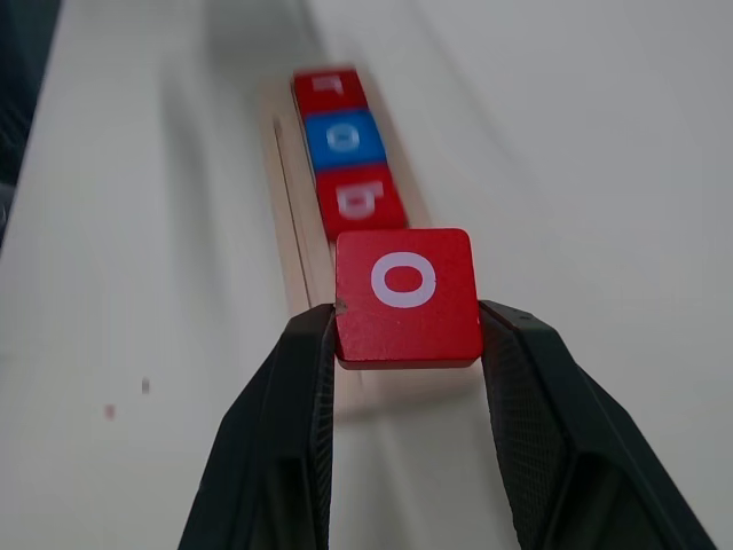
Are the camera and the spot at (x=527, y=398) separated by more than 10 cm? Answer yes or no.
no
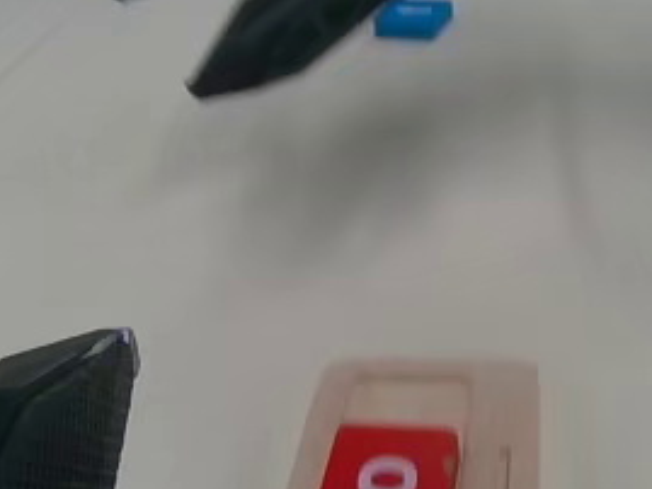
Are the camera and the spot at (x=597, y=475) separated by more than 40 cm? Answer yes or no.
no
